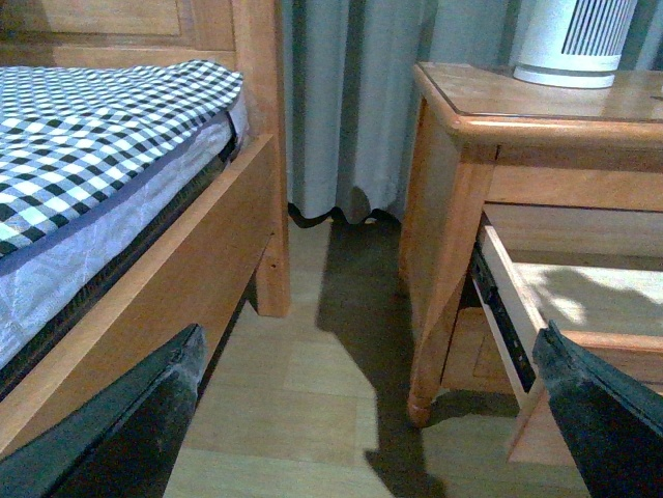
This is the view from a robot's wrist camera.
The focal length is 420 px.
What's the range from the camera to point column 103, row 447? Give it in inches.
That's 2.5 in.
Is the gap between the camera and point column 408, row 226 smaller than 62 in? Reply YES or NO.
YES
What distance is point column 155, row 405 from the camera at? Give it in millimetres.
Around 78 mm.
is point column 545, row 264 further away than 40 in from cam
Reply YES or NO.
NO
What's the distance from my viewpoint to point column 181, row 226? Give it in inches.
Looks like 15.1 in.
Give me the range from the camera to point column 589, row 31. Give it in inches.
19.6 in.
